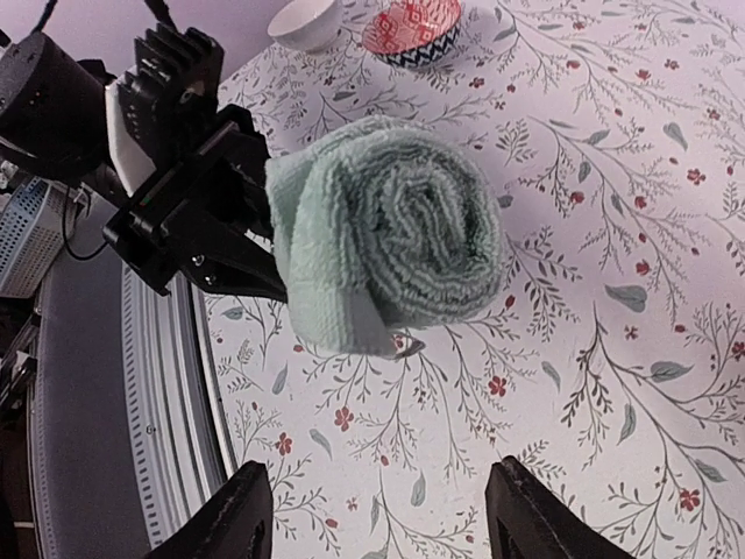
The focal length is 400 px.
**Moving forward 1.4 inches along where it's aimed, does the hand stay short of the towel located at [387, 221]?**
Nope.

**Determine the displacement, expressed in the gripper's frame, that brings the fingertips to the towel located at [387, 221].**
0.1 inches right; 2.4 inches up; 0.8 inches forward.

